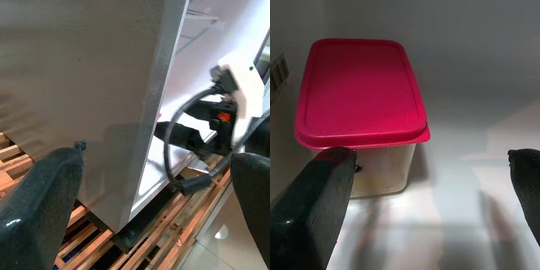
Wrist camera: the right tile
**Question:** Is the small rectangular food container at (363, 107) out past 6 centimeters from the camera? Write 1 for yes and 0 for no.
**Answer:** 1

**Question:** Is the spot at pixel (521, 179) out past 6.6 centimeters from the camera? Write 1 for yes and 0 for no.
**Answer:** 1

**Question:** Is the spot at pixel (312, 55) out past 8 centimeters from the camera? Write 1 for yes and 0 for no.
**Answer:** 1

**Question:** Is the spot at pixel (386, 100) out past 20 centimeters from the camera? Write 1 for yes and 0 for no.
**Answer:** 0

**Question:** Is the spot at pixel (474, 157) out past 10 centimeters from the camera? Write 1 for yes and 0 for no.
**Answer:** 1

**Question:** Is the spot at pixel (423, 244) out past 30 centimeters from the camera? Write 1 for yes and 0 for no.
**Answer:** 0

